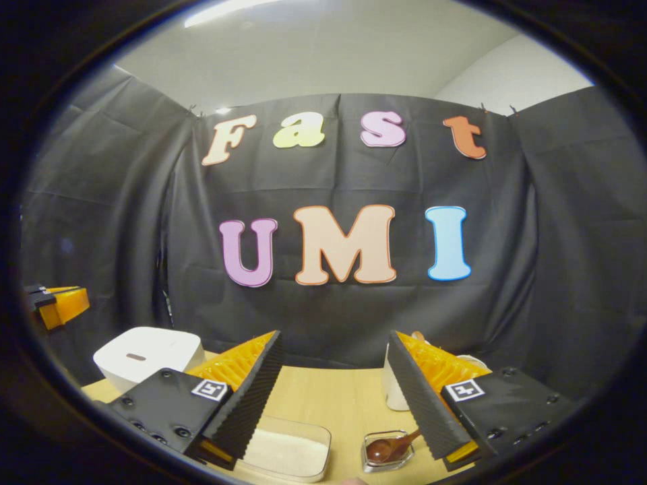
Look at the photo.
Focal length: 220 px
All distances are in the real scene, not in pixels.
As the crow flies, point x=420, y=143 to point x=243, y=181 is 82.6 cm.
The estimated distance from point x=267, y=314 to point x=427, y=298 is 64.6 cm.
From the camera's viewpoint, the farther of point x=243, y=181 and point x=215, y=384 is point x=243, y=181.
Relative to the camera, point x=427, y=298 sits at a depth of 72.9 cm.
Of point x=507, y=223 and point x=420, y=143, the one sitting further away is point x=420, y=143.
